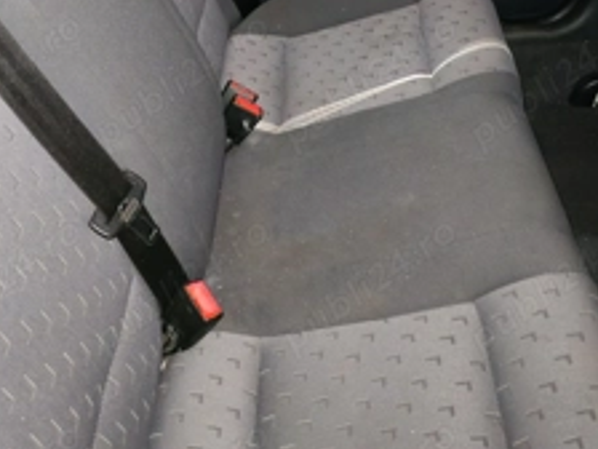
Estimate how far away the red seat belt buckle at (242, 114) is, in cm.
123.5
